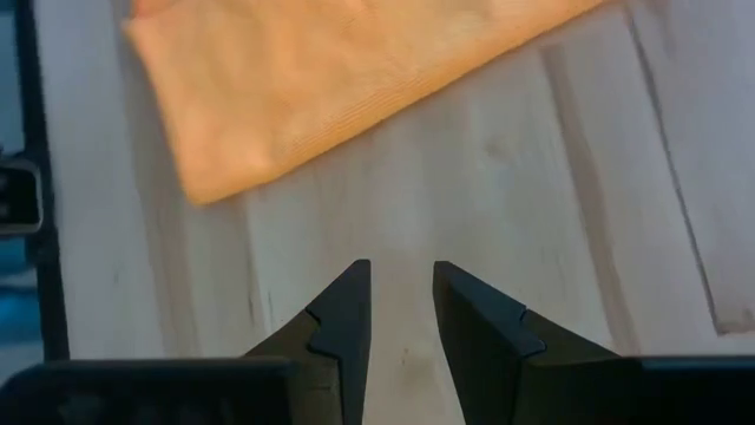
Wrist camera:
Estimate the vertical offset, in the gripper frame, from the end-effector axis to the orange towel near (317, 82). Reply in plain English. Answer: Around 4.8 centimetres up, I think.
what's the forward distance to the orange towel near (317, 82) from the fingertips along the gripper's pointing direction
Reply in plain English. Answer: The orange towel near (317, 82): 13.5 centimetres.
